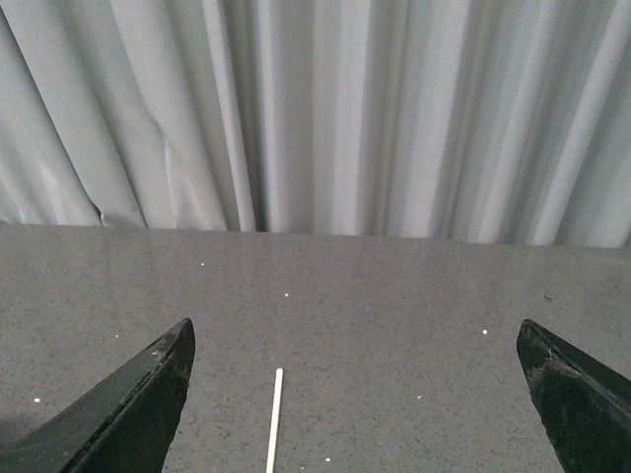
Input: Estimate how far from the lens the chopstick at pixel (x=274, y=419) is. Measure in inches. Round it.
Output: 15
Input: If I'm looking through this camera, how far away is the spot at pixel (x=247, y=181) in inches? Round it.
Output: 27
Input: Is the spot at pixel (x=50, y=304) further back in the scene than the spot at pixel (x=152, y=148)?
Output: No.
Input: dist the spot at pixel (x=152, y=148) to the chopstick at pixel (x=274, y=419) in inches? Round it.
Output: 20
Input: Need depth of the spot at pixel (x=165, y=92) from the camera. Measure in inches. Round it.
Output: 23
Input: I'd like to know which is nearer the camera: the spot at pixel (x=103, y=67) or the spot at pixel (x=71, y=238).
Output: spot at pixel (x=103, y=67)
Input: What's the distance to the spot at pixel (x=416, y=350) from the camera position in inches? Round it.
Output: 19
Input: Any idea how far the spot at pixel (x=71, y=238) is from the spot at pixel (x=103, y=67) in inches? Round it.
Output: 12
